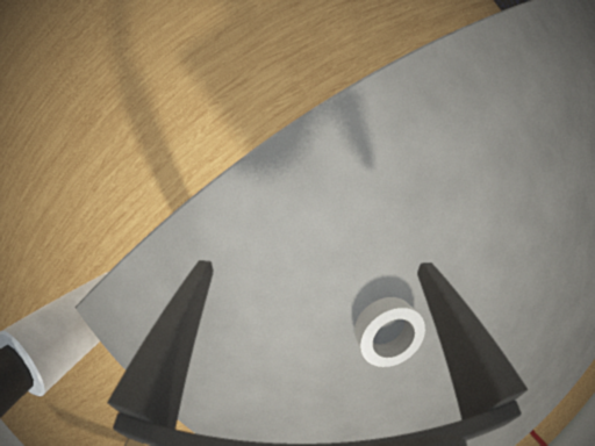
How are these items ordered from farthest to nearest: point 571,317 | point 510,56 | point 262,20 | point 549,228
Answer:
point 262,20 → point 571,317 → point 549,228 → point 510,56

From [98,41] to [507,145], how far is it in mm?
1496

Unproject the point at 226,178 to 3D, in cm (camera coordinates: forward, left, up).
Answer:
(16.2, 4.5, 2.8)

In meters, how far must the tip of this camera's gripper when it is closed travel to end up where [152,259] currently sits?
0.121

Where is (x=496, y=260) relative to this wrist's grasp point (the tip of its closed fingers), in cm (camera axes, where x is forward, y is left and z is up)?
(6.6, -15.8, -1.2)

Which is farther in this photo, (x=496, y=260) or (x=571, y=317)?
(x=571, y=317)

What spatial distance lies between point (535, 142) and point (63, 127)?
1.508 meters

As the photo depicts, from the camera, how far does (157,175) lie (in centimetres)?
90.4

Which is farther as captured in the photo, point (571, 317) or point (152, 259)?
point (571, 317)

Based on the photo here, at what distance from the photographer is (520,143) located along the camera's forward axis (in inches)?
6.60

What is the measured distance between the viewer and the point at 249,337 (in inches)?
6.95

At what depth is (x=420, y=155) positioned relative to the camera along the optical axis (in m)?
0.165

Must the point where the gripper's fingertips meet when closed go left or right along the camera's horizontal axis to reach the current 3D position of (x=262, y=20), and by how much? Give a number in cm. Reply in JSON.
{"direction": "left", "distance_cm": 14.9}

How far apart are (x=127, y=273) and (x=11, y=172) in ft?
5.348

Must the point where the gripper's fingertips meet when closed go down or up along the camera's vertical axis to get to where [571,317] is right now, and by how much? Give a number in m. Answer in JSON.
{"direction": "down", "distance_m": 0.104}

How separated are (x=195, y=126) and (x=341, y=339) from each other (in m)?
0.926

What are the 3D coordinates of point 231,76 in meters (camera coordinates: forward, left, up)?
(0.869, 0.243, 0.545)

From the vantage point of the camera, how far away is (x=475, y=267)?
7.05 inches

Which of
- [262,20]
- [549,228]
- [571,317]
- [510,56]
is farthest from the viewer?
[262,20]

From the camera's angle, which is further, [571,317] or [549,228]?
[571,317]

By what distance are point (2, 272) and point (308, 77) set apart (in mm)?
2048

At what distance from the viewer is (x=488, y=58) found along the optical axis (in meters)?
0.157

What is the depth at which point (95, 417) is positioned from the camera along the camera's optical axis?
105.6 centimetres

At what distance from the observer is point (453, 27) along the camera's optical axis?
2.845 ft

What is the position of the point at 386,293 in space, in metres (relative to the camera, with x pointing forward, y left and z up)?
(0.177, -0.063, -0.049)

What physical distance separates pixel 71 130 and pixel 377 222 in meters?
1.332

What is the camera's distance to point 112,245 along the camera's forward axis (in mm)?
928
